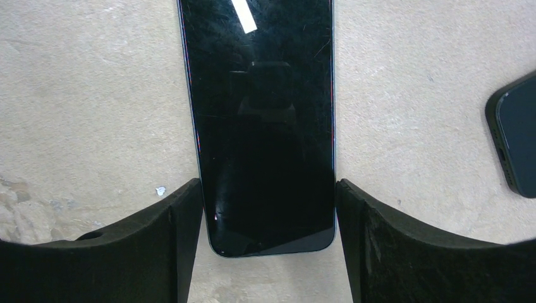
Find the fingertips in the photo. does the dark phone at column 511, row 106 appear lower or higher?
The dark phone at column 511, row 106 is higher in the photo.
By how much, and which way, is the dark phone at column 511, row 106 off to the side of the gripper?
Approximately 12.8cm to the right.
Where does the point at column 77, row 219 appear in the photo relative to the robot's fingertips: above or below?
The point at column 77, row 219 appears below the robot's fingertips in the photo.
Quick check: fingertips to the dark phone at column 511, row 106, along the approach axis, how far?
Looks like 2.9cm.
